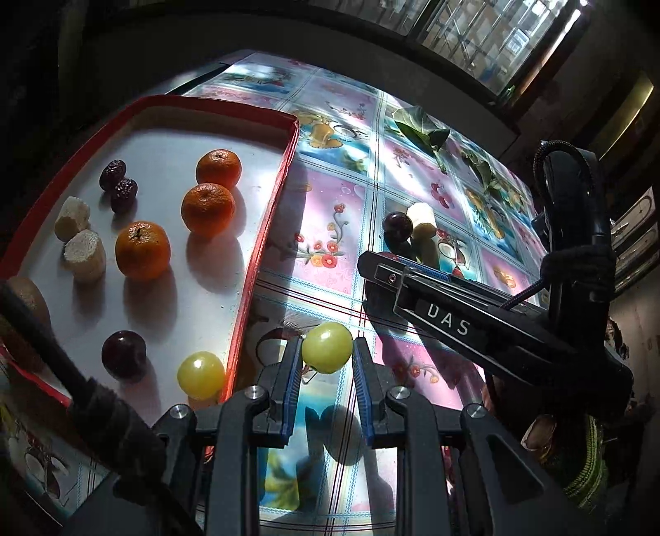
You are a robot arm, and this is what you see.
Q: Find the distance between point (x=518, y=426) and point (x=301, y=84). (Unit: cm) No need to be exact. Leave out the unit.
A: 51
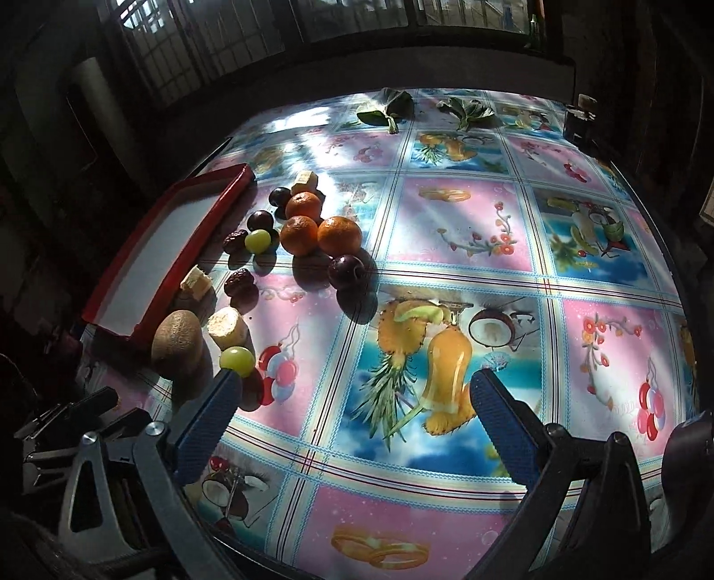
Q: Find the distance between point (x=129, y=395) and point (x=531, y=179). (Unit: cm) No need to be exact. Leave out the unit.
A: 49
